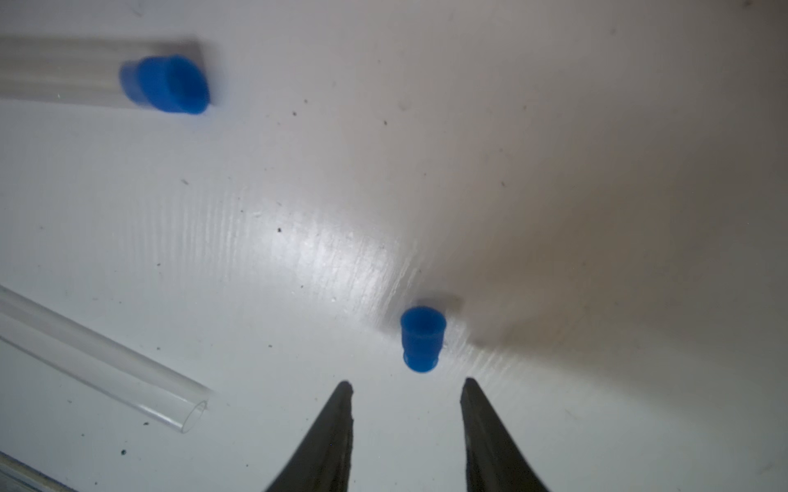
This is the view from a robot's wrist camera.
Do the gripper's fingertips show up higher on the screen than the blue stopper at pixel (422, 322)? No.
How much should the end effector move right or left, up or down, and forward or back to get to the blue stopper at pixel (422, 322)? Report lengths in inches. Right 0.3 inches, then up 0.5 inches, then forward 0.8 inches.
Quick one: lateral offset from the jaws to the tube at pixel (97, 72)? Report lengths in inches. Left 4.3 inches.
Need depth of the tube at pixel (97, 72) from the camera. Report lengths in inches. 3.9 inches.
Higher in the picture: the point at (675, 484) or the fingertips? The fingertips.
